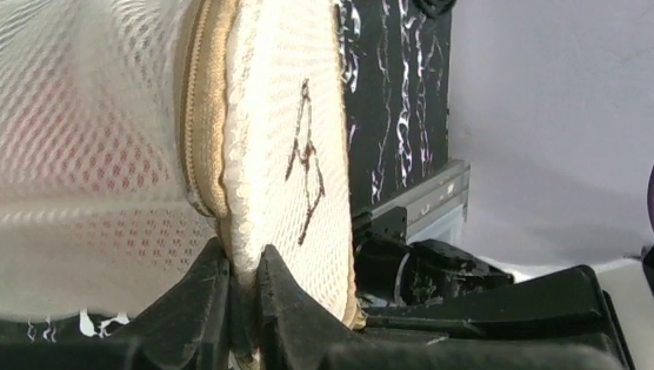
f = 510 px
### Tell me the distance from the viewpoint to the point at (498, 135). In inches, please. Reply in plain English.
The point at (498, 135) sits 28 inches from the camera.

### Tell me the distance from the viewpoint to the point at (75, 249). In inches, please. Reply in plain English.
The point at (75, 249) sits 6 inches from the camera.

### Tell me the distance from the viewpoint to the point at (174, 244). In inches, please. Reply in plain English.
The point at (174, 244) sits 5 inches from the camera.

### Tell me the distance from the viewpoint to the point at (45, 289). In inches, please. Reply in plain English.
The point at (45, 289) sits 7 inches from the camera.

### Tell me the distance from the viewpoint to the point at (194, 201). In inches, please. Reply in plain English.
The point at (194, 201) sits 5 inches from the camera.

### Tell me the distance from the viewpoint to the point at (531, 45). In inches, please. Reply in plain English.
The point at (531, 45) sits 26 inches from the camera.

